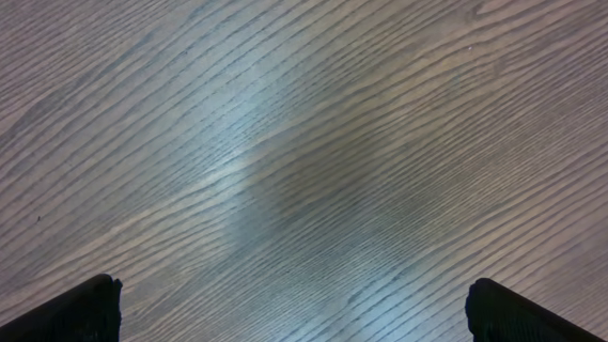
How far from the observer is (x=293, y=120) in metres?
0.29

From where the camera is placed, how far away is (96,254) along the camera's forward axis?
298 millimetres

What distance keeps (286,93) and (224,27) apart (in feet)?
0.24

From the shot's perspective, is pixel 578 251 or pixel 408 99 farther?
pixel 578 251

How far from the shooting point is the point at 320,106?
293 millimetres

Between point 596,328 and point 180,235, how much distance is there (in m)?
0.41

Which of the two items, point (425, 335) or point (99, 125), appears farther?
point (425, 335)

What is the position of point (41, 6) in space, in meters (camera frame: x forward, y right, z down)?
(0.268, -0.208, -0.130)

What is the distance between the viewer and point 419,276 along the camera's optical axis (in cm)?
32.0

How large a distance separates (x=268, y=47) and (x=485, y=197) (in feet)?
0.76

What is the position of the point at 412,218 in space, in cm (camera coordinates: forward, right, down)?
(31.2, 9.8, 4.3)

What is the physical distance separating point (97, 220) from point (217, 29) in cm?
19.1

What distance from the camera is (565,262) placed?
328mm

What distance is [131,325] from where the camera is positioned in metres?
0.31

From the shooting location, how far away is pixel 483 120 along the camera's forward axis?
30.4 centimetres

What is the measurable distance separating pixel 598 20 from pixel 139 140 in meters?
0.41

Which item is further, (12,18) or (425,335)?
(425,335)

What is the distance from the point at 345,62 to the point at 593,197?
263mm

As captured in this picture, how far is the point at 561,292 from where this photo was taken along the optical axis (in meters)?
0.33

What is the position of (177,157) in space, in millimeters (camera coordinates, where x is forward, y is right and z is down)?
(291, -106, -11)

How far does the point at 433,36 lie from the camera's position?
0.29 m
